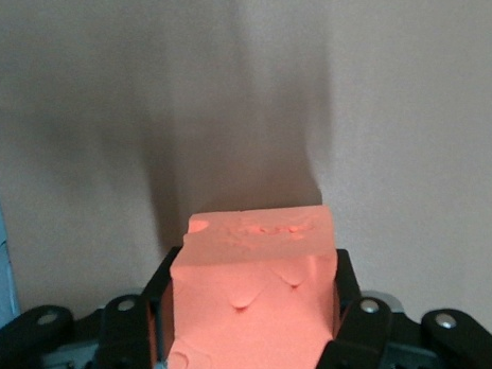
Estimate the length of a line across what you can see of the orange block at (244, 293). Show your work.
Actual size ≈ 5.1 cm
Edge pixels: (174, 293), (333, 293)
Size in the image = 333 − 174 = 159 px
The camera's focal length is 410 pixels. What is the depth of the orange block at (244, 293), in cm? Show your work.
Depth = focal length × actual size ÷ size in the image = 410 × 5.1 ÷ 159 = 13.2 cm
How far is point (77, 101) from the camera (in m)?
0.166
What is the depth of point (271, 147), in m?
0.182
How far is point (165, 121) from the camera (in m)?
0.173
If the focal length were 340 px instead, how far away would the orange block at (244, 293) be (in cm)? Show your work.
Depth = focal length × actual size ÷ size in the image = 340 × 5.1 ÷ 159 = 10.9 cm
